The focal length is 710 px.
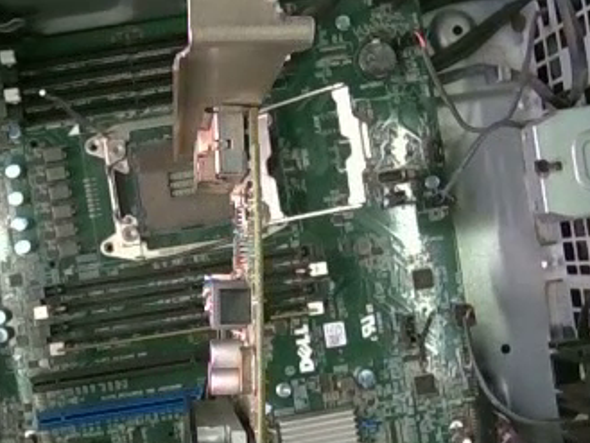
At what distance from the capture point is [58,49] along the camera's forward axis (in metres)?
0.377

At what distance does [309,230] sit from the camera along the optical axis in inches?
15.57

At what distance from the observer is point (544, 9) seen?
414 mm

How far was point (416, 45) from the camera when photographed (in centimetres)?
41.0

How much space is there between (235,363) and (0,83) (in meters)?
0.281

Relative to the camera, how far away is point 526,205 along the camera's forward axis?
0.432 meters

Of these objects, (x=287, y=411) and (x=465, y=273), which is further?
(x=465, y=273)

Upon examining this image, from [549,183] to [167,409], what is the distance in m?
0.219

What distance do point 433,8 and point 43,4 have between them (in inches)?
8.58

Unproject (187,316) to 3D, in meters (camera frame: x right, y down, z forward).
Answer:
(-0.059, 0.052, 0.379)

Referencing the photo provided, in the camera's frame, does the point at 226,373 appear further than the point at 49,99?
No

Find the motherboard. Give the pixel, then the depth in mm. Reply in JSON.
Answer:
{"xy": [31, 271], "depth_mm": 368}

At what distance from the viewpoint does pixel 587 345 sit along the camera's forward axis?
1.141ft

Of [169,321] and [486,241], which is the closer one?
[169,321]

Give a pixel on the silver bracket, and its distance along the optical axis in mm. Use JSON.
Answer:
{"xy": [235, 27], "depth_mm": 135}

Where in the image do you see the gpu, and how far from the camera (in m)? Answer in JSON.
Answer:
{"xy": [230, 379], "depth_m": 0.155}

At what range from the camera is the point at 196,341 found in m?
0.379

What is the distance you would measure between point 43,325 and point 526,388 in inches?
10.88

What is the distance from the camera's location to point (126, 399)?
14.58 inches

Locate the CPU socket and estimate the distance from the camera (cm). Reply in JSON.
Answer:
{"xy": [146, 189], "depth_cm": 38.0}

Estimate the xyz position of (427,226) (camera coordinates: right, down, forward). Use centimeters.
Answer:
(7.2, 0.4, 40.6)
